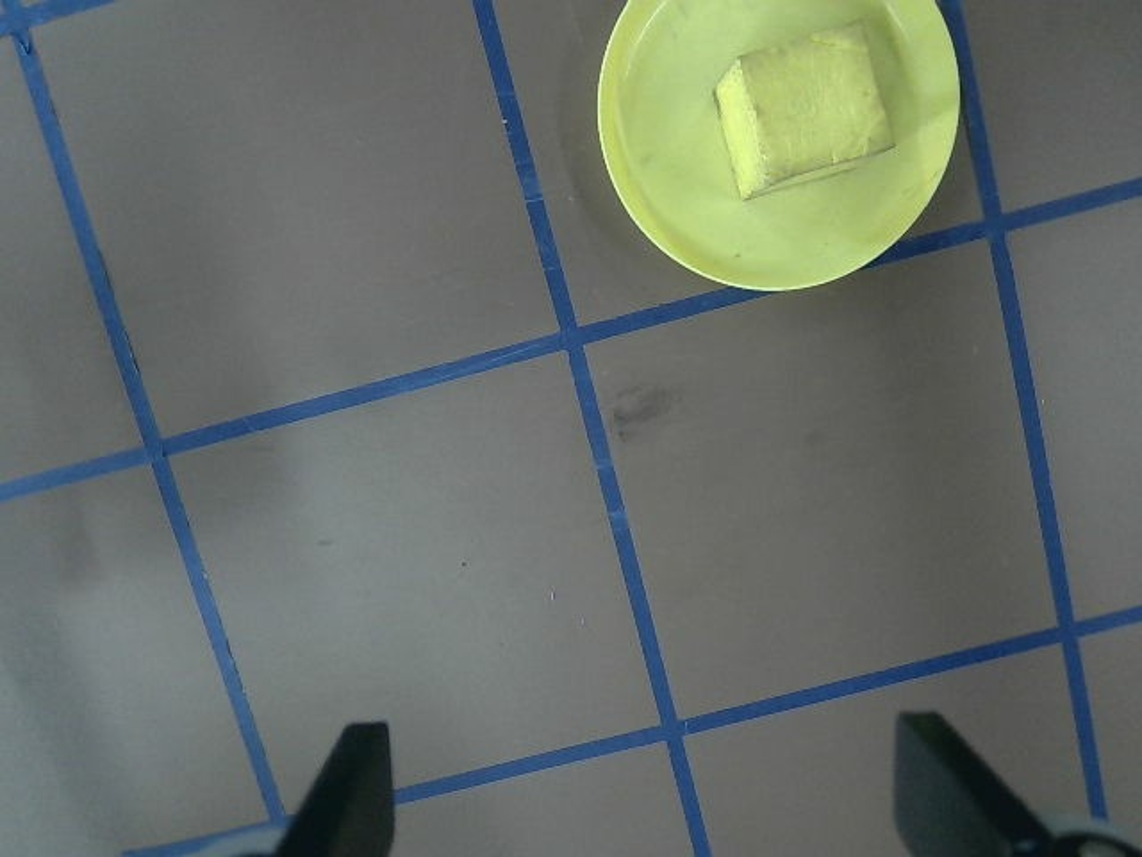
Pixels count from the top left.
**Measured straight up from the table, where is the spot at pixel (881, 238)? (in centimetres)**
It's 1.7 centimetres up.

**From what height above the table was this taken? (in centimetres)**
The camera is at 45.7 centimetres.

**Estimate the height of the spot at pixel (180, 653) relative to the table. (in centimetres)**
Its height is 0.0 centimetres.

